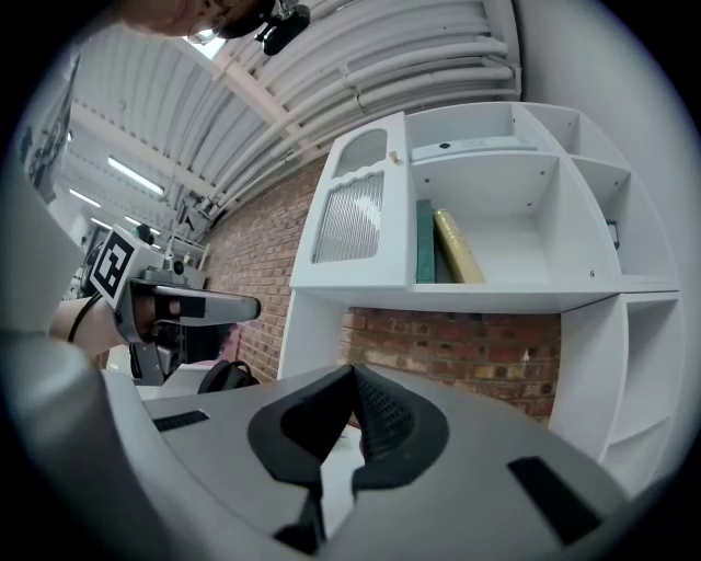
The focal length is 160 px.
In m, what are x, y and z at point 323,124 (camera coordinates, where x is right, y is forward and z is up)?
(-0.225, 1.014, 1.203)

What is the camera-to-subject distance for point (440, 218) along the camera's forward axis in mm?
377

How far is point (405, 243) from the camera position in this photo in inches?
11.40

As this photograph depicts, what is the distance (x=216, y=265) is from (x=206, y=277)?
0.438 meters

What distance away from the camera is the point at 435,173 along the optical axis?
0.371m

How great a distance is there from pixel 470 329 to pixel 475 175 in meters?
0.457

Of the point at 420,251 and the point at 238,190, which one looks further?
the point at 238,190

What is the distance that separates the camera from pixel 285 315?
0.924 meters

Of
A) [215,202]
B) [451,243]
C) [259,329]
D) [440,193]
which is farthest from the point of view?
[215,202]

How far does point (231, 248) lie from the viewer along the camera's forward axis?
1.781 metres

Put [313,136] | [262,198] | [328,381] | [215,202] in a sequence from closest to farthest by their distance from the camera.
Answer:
[328,381]
[313,136]
[262,198]
[215,202]

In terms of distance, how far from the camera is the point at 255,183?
5.571ft

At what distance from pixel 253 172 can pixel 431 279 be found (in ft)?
7.041

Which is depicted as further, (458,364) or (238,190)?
(238,190)

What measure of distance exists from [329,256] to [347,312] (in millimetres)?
376

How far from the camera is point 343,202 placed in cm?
43.4

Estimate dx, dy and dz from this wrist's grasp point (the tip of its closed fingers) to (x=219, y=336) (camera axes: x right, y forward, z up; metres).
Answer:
(-0.151, 0.054, -0.017)

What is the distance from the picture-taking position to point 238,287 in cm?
135.3

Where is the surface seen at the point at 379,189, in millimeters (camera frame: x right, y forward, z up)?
(66, 375, 218)

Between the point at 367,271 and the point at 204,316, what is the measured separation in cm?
25.7

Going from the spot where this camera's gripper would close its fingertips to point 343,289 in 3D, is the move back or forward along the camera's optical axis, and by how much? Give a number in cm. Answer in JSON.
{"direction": "forward", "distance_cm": 24.4}

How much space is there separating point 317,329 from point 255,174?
2.040m

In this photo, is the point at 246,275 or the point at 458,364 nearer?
the point at 458,364

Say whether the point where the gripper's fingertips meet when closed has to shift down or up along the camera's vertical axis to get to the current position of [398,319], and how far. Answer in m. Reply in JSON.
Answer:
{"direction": "down", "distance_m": 0.101}

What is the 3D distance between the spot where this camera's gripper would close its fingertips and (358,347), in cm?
57.9

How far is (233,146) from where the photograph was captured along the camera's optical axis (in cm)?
158.8

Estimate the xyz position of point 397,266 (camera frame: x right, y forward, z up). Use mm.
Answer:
(78, 284, 20)
